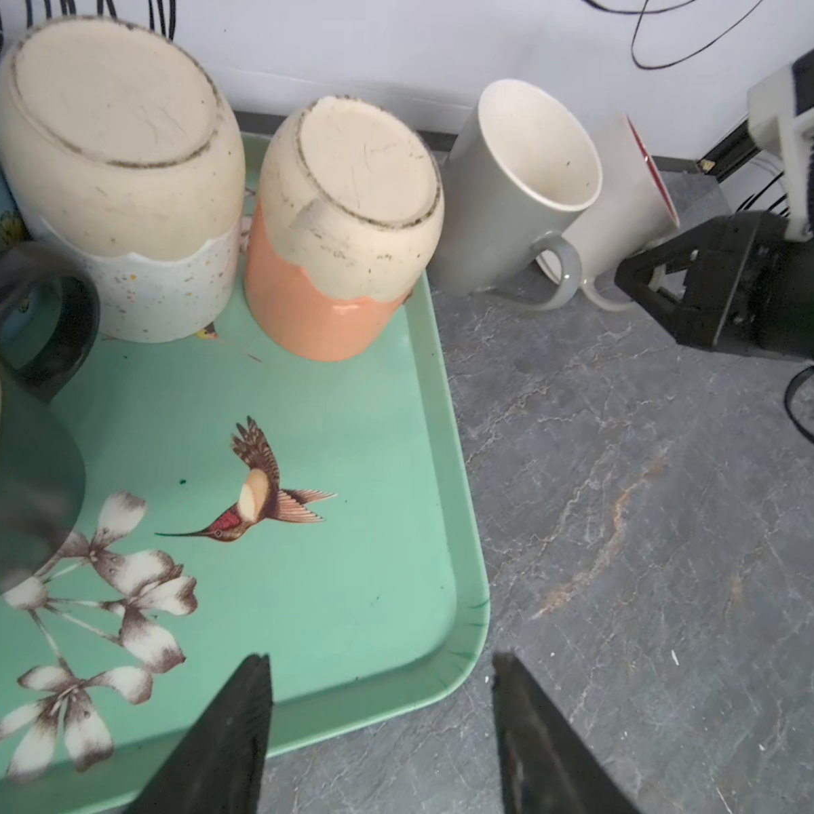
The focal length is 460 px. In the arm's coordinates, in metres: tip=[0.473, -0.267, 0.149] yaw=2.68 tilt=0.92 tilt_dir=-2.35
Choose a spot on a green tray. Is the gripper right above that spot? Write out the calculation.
Green tray: pixel (371, 599)
Where the gripper would land: (274, 637)
Gap right in the image ≈ 0.048 m
Gap up in the image ≈ 0.016 m
Image right, in the arm's axes = (cos(yaw), sin(yaw)) = (cos(2.68), sin(2.68)) = (-0.895, 0.445)
Image up, in the arm's axes = (-sin(yaw), cos(yaw)) = (-0.445, -0.895)
Move = gap right × image right + gap up × image up = 0.048 × (-0.895, 0.445) + 0.016 × (-0.445, -0.895) = (-0.050, 0.007) m
Target = tip + move = (0.473, -0.267) + (-0.050, 0.007) = (0.423, -0.260) m
Length of the move = √((-0.050)² + 0.007²) = 0.050 m
Lined up (within 0.02 m)? 0.050 ≥ 0.02, so no
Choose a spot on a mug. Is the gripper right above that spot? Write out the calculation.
Mug: pixel (632, 204)
Where the gripper would land: (274, 637)
Gap right in the image ≈ 0.206 m
Gap up in the image ≈ 0.246 m
Image right, in the arm's axes = (cos(yaw), sin(yaw)) = (cos(2.68), sin(2.68)) = (-0.895, 0.445)
Image up, in the arm's axes = (-sin(yaw), cos(yaw)) = (-0.445, -0.895)
Move = gap right × image right + gap up × image up = 0.206 × (-0.895, 0.445) + 0.246 × (-0.445, -0.895) = (-0.294, -0.129) m
Target = tip + move = (0.473, -0.267) + (-0.294, -0.129) = (0.179, -0.396) m
Length of the move = √((-0.294)² + (-0.129)²) = 0.321 m
Lined up (within 0.02 m)? 0.321 ≥ 0.02, so no
